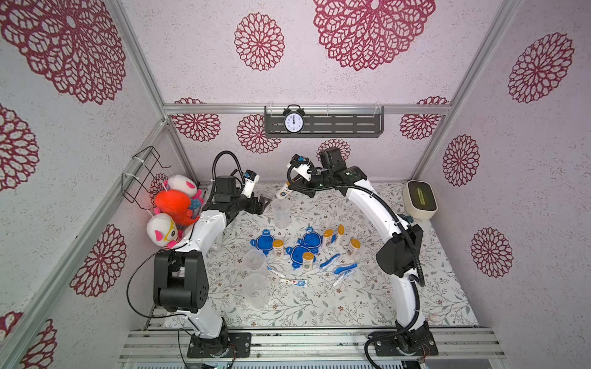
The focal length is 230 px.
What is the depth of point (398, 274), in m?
0.584
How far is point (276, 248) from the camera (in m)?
0.890
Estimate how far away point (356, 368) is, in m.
0.722
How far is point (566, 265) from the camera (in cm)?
57.5
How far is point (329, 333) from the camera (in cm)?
78.6
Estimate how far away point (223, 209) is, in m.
0.646
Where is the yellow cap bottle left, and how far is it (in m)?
(278, 244), 0.869 m
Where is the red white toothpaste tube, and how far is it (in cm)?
(299, 283), 87.6 cm
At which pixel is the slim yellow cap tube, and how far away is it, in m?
(340, 227), 0.919 m
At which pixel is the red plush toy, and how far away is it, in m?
(172, 202), 0.903 m
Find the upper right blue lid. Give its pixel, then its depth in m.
(311, 240), 1.016 m
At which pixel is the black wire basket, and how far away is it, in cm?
(134, 186), 76.9 cm
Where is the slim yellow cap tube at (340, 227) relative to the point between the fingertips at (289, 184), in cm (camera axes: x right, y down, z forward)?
20.4, 16.4, 7.2
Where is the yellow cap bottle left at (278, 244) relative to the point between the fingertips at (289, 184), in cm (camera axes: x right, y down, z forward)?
-4.4, 22.4, 2.2
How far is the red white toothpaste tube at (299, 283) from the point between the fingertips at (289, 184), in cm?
37.8
